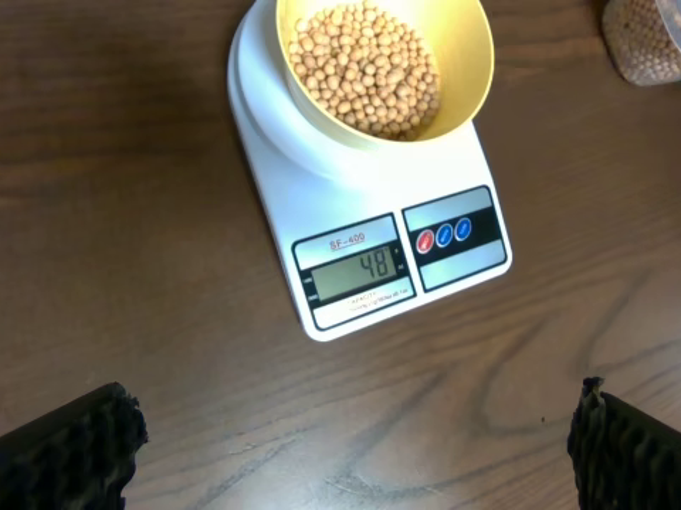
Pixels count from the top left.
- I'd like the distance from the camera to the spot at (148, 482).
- approximately 251 mm
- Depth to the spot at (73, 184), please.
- approximately 263 mm
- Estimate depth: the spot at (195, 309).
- approximately 270 mm
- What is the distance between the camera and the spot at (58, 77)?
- approximately 269 mm
